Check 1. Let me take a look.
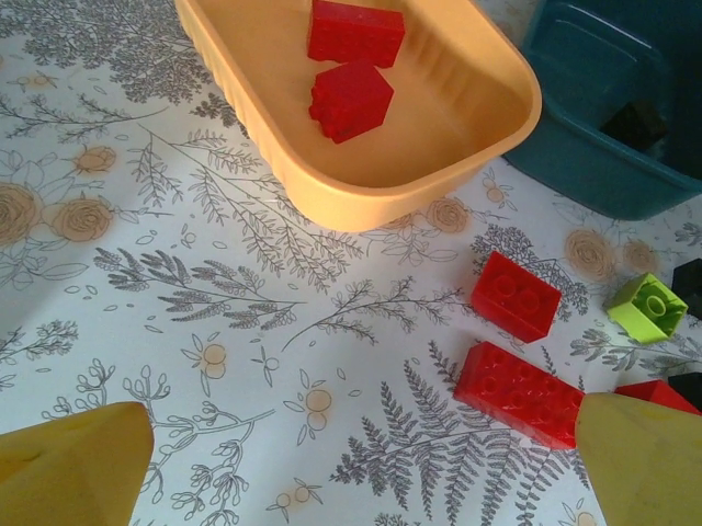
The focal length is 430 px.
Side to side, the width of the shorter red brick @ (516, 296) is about 4.8 cm.
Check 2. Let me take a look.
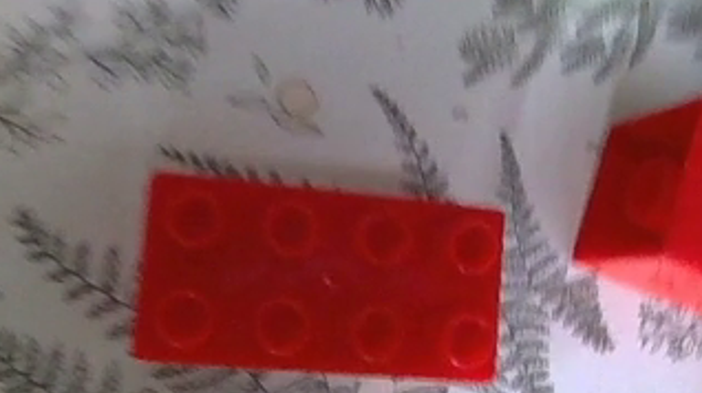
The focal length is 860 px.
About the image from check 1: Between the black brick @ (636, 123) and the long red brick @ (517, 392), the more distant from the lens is the black brick.
